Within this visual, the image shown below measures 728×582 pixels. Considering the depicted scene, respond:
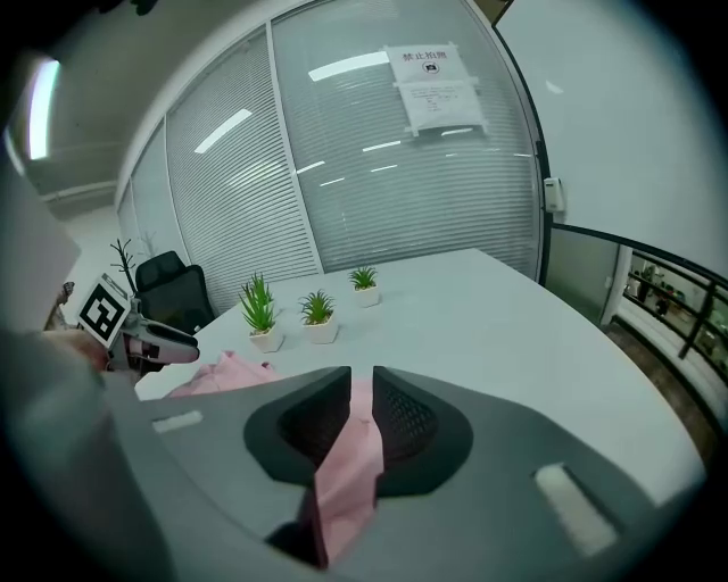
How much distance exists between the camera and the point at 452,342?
224mm

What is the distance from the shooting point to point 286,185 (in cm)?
69.5

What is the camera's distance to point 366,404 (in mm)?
166

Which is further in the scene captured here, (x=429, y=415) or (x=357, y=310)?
(x=357, y=310)

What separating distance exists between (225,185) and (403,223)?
981 mm

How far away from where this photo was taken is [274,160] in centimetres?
65.1

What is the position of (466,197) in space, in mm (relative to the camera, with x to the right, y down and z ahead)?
(428, -368, 607)

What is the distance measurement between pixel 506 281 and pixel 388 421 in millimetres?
410

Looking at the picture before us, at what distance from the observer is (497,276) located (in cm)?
36.0

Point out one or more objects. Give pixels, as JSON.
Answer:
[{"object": "shirt", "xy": [348, 477]}]

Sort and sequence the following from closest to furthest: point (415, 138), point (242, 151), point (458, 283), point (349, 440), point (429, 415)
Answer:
point (429, 415) < point (349, 440) < point (458, 283) < point (415, 138) < point (242, 151)

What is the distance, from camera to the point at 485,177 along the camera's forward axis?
560 millimetres

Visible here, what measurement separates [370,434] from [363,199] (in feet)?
2.451

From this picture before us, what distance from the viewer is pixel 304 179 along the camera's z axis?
0.680 m

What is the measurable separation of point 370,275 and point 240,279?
0.974m

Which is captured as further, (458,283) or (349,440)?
(458,283)

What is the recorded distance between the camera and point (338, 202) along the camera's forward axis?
0.704m

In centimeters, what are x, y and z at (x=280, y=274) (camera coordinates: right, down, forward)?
(-45.5, -6.1, 88.4)
